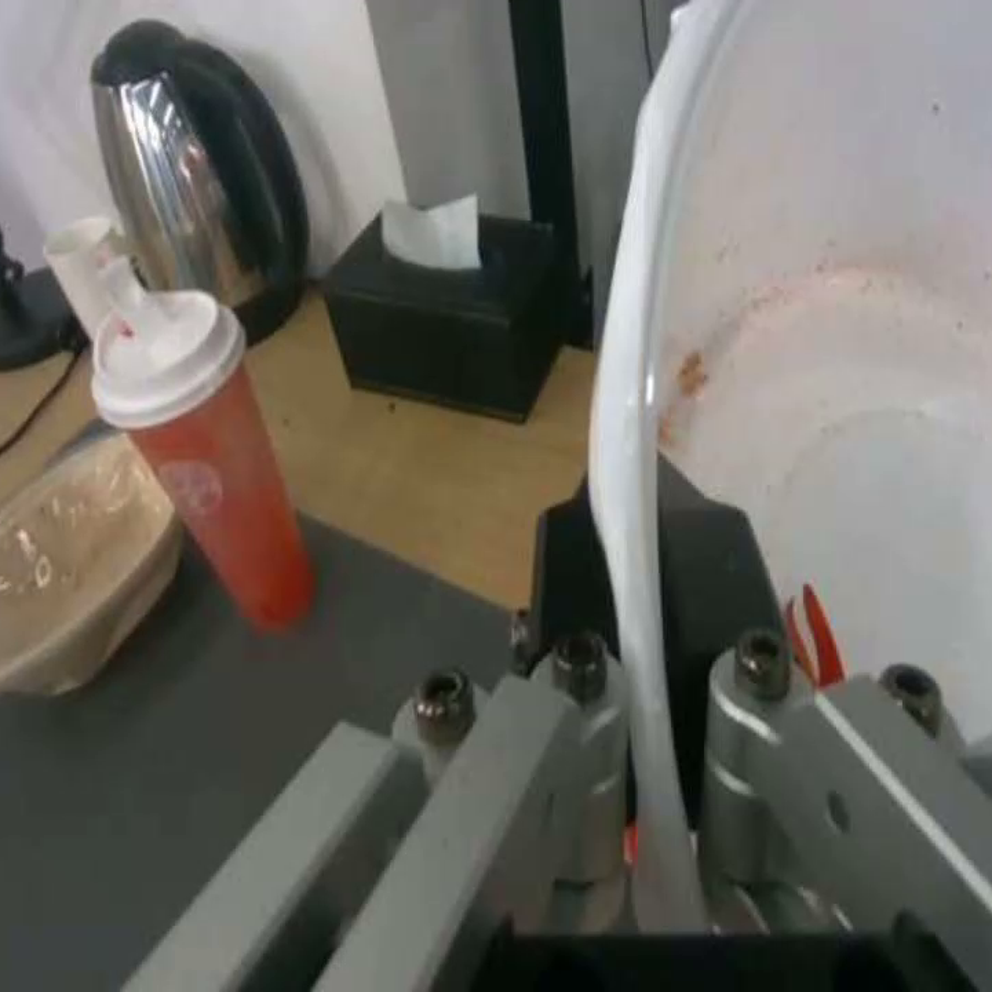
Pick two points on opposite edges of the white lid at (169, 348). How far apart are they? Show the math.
Real size: about 8.8 cm
Endpoints: (93, 340), (241, 357)
Size in the image = sqrt((241 - 93)^2 + (357 - 340)^2) = 149 px
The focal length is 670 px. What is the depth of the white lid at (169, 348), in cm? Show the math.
Depth = focal length * real size / size in the image = 670 * 8.8 / 149 = 39.6 cm
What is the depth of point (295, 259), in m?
0.730
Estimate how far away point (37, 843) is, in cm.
43.5
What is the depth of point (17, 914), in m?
0.411
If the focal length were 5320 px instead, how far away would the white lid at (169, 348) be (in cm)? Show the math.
Depth = focal length * real size / size in the image = 5320 * 8.8 / 149 = 314.2 cm
